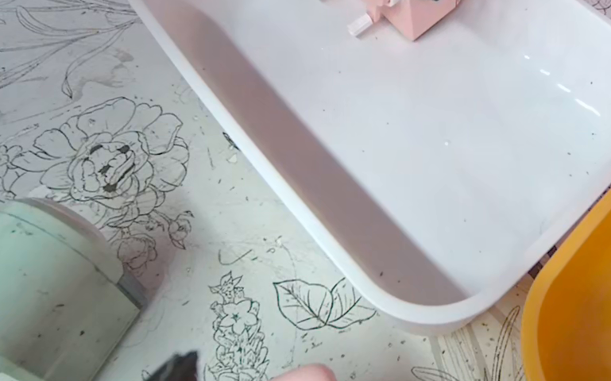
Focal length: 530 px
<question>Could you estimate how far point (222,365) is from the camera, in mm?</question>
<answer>About 345 millimeters.</answer>
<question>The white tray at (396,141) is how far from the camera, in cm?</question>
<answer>About 39.8 centimeters.</answer>
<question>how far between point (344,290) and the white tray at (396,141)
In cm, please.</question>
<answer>About 10.8 centimeters.</answer>
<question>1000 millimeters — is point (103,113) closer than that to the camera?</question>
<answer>Yes.</answer>
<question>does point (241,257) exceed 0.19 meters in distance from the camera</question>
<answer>Yes.</answer>
